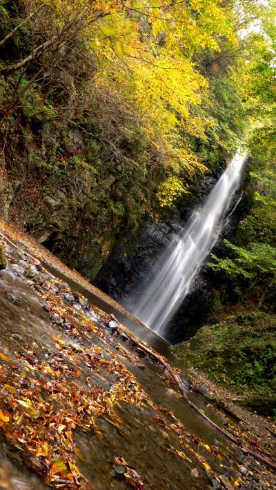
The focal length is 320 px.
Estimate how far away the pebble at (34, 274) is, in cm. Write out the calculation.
Edges: (24, 271), (42, 280)
Real span: about 34.3 cm
Span in the image = sqrt((42 - 24)^2 + (280 - 271)^2) = 20 px
Distance = focal length * real span / span in the image = 320 * 34.3 / 20 = 548.8 cm
